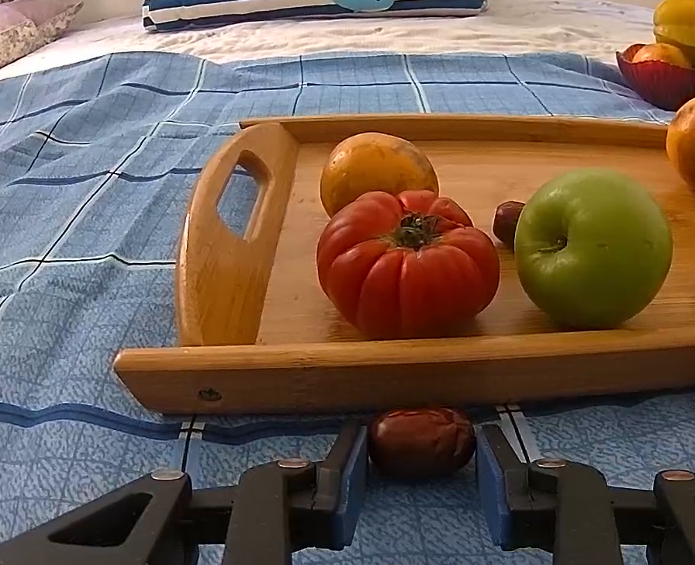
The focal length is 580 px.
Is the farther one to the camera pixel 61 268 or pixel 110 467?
pixel 61 268

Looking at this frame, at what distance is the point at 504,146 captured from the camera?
0.378m

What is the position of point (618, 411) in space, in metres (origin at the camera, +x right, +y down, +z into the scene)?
(0.093, 0.045, 0.182)

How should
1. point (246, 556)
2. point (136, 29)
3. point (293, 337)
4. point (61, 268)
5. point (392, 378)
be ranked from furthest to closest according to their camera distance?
1. point (136, 29)
2. point (61, 268)
3. point (293, 337)
4. point (392, 378)
5. point (246, 556)

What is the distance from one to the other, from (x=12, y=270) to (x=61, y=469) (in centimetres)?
14.8

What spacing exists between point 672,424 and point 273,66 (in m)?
0.538

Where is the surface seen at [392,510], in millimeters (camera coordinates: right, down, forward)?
(12, 64, 154)

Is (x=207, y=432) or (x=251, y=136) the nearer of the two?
(x=207, y=432)

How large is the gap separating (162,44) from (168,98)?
451 millimetres

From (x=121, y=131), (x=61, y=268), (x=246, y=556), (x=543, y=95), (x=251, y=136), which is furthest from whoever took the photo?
(x=543, y=95)

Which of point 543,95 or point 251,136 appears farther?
point 543,95

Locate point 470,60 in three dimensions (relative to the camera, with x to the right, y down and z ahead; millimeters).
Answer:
(126, -238, 576)

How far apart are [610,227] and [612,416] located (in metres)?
0.066

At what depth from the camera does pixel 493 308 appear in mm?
223

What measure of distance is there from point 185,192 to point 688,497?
31.5 centimetres

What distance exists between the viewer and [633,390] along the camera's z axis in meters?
0.185

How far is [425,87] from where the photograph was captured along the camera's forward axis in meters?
0.527

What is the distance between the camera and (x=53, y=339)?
22.2cm

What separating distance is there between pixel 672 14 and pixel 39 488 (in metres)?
0.668

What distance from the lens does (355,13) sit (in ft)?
3.443

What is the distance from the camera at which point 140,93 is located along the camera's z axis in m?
0.518

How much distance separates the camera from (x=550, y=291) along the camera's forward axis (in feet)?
0.634

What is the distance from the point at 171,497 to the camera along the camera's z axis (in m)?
0.088
